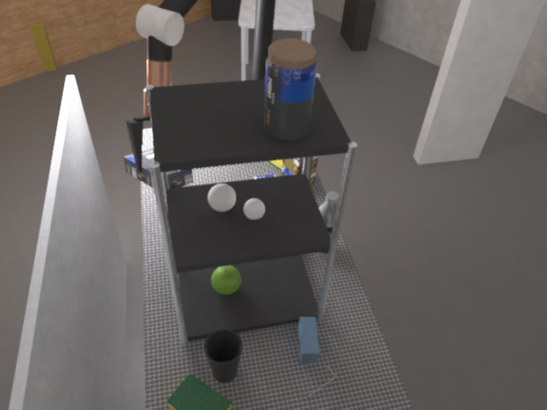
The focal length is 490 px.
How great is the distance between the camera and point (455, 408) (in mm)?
1705

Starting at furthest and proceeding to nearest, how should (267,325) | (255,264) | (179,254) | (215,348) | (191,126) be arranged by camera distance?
(255,264) > (267,325) > (215,348) > (179,254) > (191,126)

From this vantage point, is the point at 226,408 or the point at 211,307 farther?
the point at 211,307

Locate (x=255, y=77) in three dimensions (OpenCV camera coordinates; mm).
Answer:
(-51, -375, 1437)

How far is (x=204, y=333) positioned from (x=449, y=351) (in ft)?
3.848

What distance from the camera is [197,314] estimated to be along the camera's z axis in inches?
43.68

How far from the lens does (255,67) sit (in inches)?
55.91

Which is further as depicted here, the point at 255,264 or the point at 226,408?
the point at 255,264

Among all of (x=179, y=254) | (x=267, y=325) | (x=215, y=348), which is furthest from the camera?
(x=267, y=325)

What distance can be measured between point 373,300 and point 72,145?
4.281ft

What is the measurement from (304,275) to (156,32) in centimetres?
64.6

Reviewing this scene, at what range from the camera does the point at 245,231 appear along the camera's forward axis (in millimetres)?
964

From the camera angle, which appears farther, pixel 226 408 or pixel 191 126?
pixel 226 408

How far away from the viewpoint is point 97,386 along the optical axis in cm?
128.3

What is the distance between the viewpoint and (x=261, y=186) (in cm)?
106.0

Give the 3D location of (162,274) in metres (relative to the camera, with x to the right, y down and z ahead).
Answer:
(-0.272, 0.171, 1.205)

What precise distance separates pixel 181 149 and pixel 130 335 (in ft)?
4.328

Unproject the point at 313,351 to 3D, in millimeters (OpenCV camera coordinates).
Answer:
(83, 308, 1025)

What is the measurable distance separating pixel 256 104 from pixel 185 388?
573 millimetres

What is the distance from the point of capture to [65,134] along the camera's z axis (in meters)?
1.264

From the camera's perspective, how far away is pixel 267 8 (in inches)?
51.49

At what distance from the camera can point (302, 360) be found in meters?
1.040

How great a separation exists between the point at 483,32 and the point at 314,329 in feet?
5.639
